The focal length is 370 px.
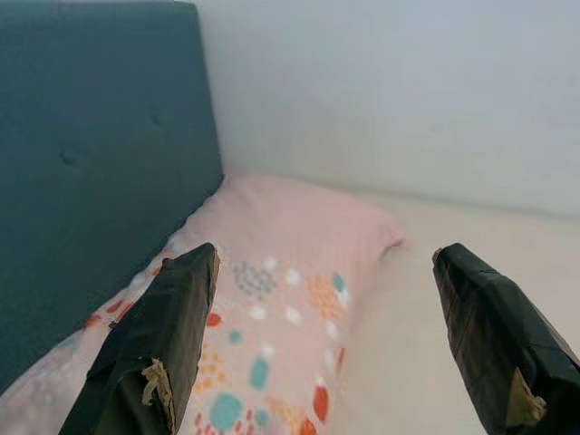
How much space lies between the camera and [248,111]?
92.9cm

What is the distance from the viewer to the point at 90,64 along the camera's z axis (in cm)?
59.9

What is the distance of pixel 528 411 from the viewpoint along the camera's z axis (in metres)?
0.064

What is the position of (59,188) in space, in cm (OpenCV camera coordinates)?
(-35.8, -3.6, 57.8)

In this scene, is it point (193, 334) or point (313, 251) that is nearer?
point (193, 334)

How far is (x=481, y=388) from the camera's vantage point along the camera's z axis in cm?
7.8

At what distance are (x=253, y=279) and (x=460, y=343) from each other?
1.296ft

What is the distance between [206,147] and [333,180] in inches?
13.08

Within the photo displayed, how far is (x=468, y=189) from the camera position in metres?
0.846

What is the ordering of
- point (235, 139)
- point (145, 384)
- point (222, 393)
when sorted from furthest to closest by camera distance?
point (235, 139) → point (222, 393) → point (145, 384)

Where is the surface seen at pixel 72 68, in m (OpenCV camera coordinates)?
(-0.334, -0.221, 0.571)

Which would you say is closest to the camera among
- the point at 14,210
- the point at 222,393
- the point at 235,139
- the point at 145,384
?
the point at 145,384

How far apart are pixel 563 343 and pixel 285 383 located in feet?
1.126

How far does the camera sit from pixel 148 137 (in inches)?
29.10

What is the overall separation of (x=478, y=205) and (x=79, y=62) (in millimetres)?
842

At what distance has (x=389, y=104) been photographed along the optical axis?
0.812m

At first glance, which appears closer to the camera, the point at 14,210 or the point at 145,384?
the point at 145,384

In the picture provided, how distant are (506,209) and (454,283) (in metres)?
0.874

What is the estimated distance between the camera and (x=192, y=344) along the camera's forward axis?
83 millimetres

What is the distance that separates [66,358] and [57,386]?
3.4 centimetres

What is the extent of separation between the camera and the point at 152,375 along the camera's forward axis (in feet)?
0.211

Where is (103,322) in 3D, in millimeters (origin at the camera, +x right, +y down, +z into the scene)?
(-221, 132, 442)

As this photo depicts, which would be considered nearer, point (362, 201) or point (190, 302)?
point (190, 302)
